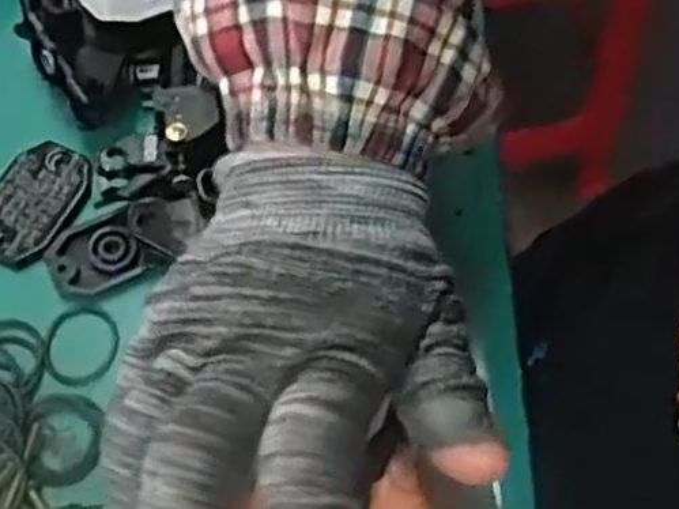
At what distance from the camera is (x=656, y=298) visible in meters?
0.555

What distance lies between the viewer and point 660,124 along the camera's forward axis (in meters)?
1.140

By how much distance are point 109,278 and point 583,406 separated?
329 mm

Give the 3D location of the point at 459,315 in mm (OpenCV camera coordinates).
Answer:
(34, 17, 263)

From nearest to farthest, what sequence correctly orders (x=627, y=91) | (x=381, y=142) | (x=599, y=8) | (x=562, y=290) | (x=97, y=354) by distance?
1. (x=381, y=142)
2. (x=97, y=354)
3. (x=562, y=290)
4. (x=599, y=8)
5. (x=627, y=91)

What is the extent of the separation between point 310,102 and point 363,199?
31 mm

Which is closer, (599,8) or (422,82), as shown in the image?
(422,82)

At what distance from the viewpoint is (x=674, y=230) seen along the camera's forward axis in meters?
0.543

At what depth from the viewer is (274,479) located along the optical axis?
21.4 centimetres

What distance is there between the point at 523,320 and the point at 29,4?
34.5 cm

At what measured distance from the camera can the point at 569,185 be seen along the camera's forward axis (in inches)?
47.28

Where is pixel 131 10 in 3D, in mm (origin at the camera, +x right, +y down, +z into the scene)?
(-85, -100, 382)

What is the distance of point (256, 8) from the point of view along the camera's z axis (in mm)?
268

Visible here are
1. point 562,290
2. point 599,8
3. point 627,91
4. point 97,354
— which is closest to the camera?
point 97,354

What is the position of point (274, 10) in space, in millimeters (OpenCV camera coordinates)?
(-19, -70, 268)

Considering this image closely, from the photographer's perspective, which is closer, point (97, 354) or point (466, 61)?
point (466, 61)

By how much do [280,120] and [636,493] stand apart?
0.412 meters

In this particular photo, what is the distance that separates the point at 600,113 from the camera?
3.698ft

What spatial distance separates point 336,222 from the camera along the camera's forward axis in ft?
0.856

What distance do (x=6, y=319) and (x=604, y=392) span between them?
364 millimetres

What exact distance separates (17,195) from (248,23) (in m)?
0.163

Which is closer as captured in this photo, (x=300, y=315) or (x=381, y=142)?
(x=300, y=315)

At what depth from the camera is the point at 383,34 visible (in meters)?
0.263
